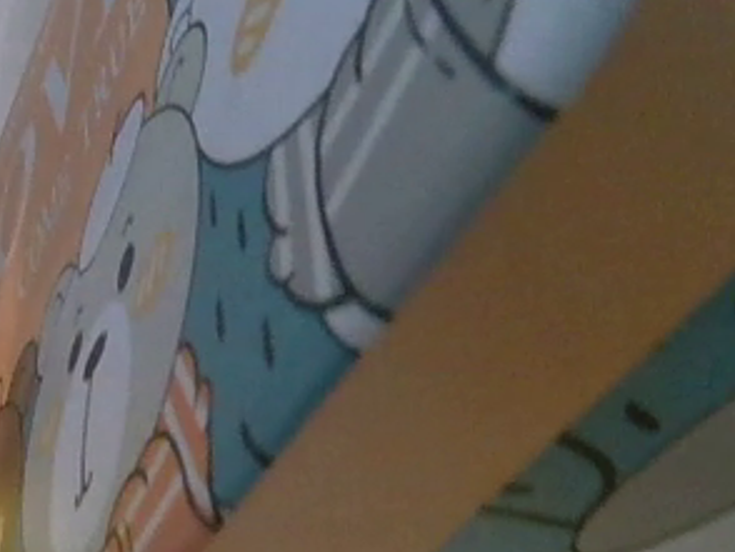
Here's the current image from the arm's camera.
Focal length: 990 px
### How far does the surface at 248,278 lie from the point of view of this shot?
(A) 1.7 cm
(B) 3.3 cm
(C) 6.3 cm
(C) 6.3 cm

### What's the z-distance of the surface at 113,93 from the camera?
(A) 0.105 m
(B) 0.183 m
(A) 0.105 m

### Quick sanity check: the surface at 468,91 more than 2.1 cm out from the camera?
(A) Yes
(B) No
(A) Yes

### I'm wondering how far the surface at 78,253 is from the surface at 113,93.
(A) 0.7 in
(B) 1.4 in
(A) 0.7 in

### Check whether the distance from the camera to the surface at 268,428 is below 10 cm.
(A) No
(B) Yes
(B) Yes

